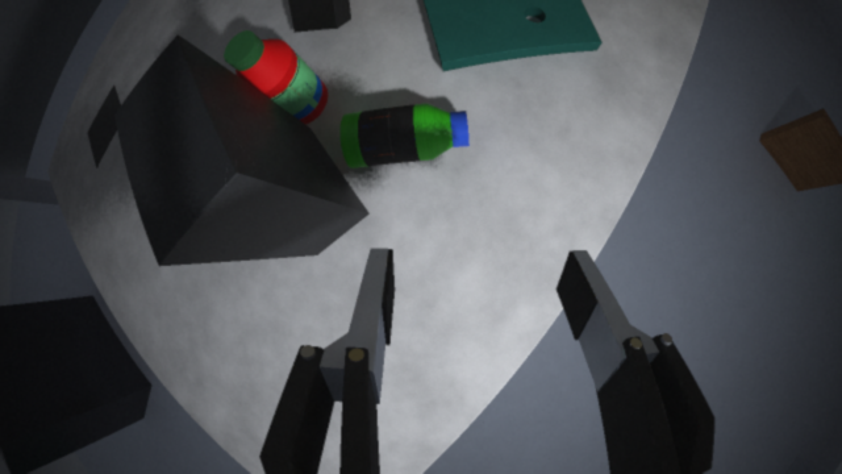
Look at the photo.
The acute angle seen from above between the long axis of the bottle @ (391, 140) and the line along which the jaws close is 4 deg.
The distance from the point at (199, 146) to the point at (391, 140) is 6.0 in.
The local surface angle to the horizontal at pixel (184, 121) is 0 deg.
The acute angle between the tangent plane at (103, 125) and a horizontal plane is 0 deg.
